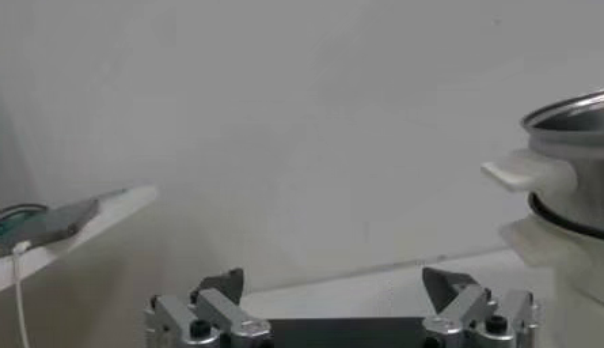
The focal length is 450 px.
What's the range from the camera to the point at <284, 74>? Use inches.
The camera is 26.1 inches from the point at <284, 74>.
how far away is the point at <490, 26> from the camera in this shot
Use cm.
60.5 centimetres from the camera.
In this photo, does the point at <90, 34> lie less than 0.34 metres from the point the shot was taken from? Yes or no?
no
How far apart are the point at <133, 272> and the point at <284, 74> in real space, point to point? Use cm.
Straight line: 42.2 centimetres.
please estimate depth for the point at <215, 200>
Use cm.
The point at <215, 200> sits about 71.7 centimetres away.
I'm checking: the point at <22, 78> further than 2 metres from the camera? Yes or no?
no
